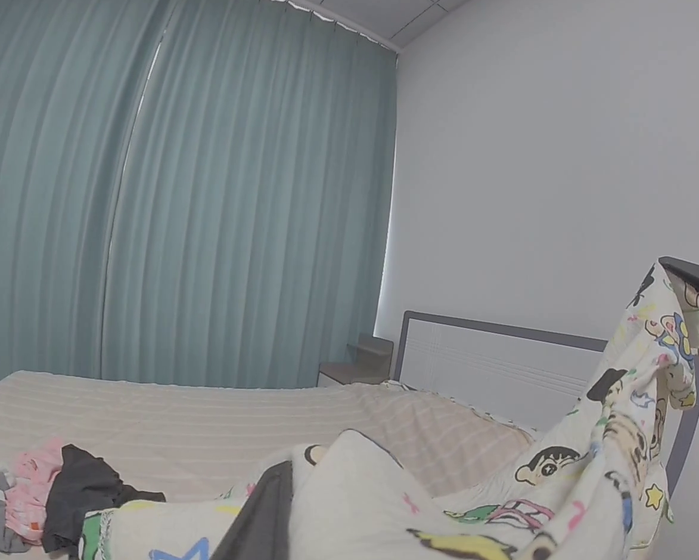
point (538, 147)-point (101, 470) closer to camera = Point (101, 470)
distance between point (538, 147) and point (395, 58) = 63 in
estimated depth of point (46, 222) = 42 in
